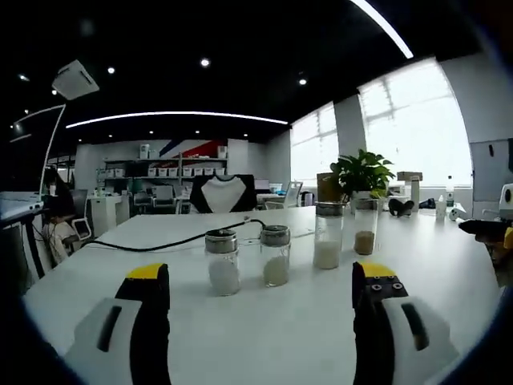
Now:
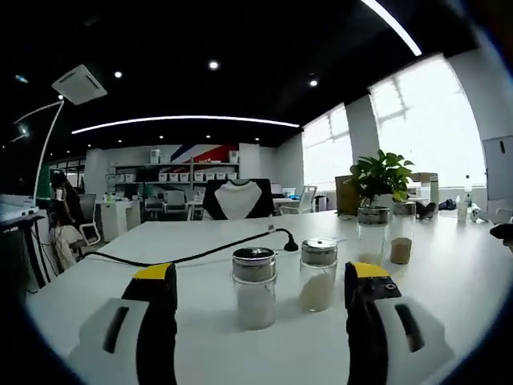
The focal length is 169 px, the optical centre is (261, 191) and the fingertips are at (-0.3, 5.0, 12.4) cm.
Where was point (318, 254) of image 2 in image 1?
[273, 237]
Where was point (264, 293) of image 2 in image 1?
[229, 265]
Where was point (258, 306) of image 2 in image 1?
[225, 277]
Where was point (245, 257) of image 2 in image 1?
[214, 236]
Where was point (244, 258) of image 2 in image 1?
[214, 236]
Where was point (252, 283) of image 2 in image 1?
[218, 254]
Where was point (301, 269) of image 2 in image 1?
[262, 250]
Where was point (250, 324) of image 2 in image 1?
[219, 292]
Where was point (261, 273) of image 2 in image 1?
[225, 247]
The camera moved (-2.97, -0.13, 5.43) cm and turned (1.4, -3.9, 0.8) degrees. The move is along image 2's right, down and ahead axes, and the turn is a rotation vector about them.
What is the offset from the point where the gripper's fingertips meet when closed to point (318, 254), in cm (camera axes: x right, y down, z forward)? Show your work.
Same point in image 1: (273, 237)
Lens distortion: too large to triangulate
Depth ≈ 16.7 cm
Right of the camera ≈ 6.2 cm
Down from the camera ≈ 6.9 cm
Offset = (right, down, depth) − fingertips = (6.2, 6.9, 16.7) − (-0.3, 5.0, 12.4) = (6.5, 1.9, 4.3) cm
Would the fingertips close on that exact spot? no
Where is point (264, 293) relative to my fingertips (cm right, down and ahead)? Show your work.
Same point in image 1: (229, 265)
Lens distortion: too large to triangulate
Depth ≈ 14.0 cm
Right of the camera ≈ 0.2 cm
Down from the camera ≈ 9.7 cm
Offset = (right, down, depth) − fingertips = (0.2, 9.7, 14.0) − (-0.3, 5.0, 12.4) = (0.5, 4.7, 1.6) cm
Would the fingertips close on that exact spot? no
